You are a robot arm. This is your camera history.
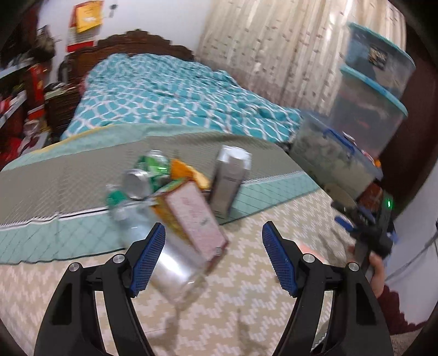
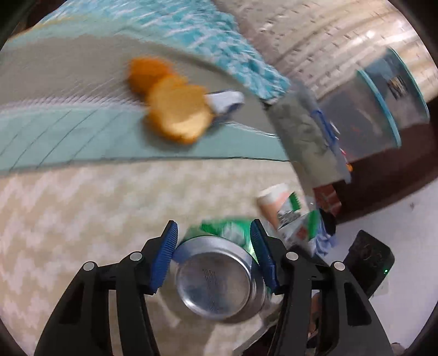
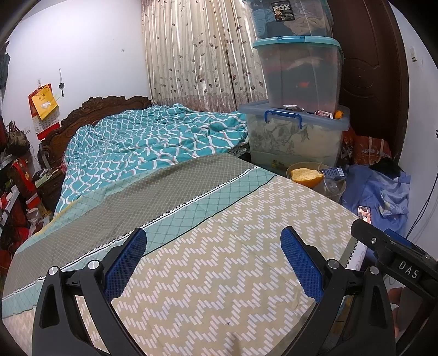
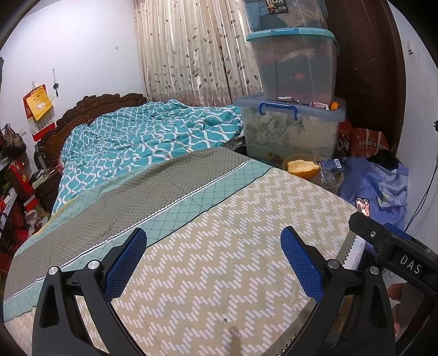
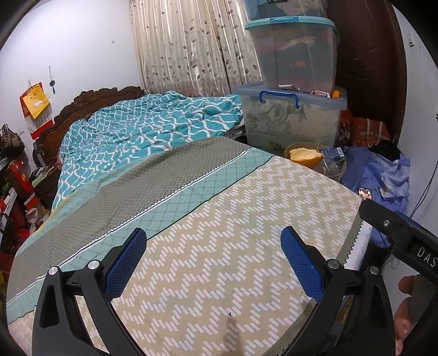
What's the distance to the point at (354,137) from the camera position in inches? 33.4
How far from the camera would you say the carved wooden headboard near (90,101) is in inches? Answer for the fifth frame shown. 61.2
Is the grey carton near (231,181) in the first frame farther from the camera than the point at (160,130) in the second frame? yes
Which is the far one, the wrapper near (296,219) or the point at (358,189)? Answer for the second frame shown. point at (358,189)
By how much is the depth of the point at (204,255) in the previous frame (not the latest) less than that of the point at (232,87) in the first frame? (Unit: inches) 37.8
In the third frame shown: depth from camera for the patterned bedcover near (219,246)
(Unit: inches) 11.9
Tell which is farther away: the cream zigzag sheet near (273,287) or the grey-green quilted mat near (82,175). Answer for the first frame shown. grey-green quilted mat
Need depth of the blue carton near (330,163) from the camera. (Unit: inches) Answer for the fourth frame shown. 17.4
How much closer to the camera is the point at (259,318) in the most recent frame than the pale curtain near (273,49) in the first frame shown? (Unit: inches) 37.7
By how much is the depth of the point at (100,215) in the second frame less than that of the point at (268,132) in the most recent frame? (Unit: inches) 20.7
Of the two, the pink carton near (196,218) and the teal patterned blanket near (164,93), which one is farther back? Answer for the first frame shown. teal patterned blanket
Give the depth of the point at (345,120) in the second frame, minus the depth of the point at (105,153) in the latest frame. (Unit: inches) -13.7
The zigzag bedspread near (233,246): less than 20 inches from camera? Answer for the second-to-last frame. yes
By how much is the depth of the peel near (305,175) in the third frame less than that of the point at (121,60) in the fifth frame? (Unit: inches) 47.1
